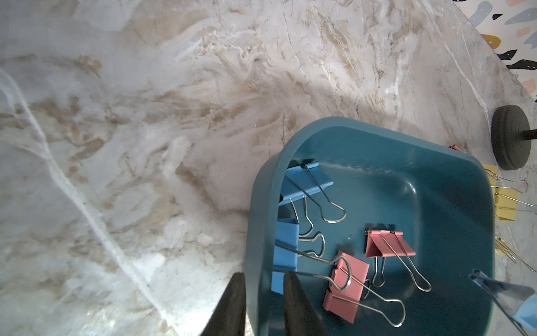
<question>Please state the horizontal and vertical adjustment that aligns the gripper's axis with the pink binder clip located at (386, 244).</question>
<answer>12.9 cm to the right and 6.6 cm down</answer>
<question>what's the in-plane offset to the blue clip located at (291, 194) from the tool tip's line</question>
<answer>2.1 cm to the right and 0.5 cm up</answer>
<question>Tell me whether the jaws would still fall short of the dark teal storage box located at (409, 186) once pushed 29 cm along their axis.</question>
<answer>no</answer>
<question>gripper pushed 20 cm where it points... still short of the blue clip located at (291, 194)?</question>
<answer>no</answer>
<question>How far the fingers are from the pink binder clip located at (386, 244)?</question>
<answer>16.8 cm</answer>
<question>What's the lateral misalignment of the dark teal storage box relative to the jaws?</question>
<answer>17.3 cm to the right</answer>
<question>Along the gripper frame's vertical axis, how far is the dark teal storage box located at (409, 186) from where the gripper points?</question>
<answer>2.7 cm down</answer>
